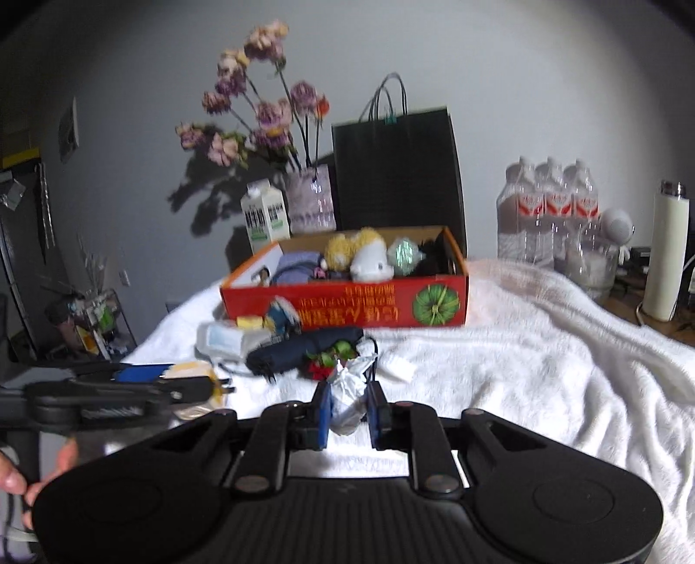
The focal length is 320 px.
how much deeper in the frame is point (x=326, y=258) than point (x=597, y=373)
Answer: roughly 10.8 in
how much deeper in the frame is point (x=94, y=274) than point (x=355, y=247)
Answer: roughly 42.4 in
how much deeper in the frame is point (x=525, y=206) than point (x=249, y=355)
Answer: roughly 7.4 in
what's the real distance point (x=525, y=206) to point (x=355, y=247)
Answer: roughly 14.2 in
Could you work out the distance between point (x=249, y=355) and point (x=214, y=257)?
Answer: roughly 31.4 in
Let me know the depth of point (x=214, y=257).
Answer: roughly 40.9 in
